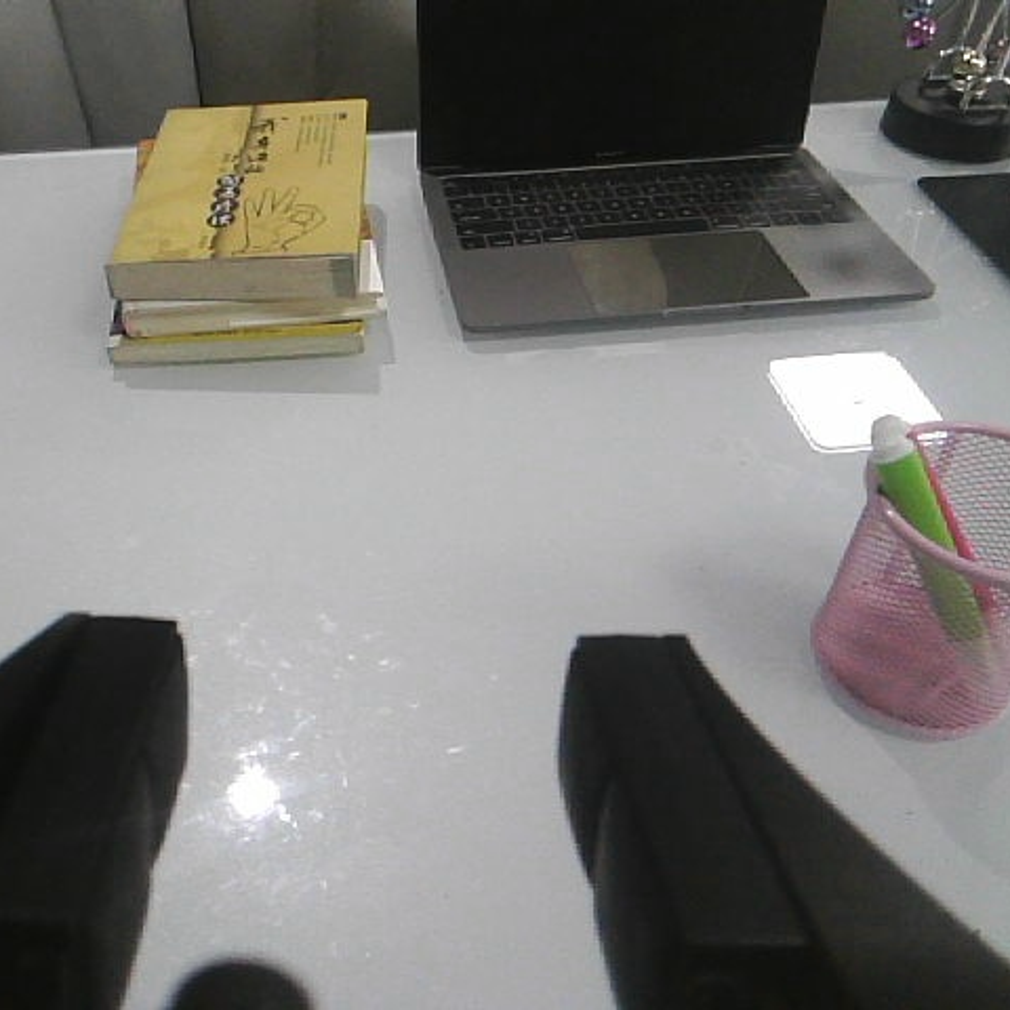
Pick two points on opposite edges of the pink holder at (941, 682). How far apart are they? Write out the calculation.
True size ~ 12.5 cm
Edge pixels: (901, 724), (1000, 429)
Apparent size = sqrt((1000 - 901)**2 + (724 - 429)**2) = 311 px
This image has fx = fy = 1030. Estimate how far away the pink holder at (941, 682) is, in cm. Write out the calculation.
Distance = focal length * true size / apparent size = 1030 * 12.5 / 311 = 41.4 cm
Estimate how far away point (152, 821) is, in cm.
9.9
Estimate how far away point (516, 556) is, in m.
0.500
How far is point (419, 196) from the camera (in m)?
0.775
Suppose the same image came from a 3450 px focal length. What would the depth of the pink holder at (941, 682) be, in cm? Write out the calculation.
Distance = focal length * true size / apparent size = 3450 * 12.5 / 311 = 138.7 cm
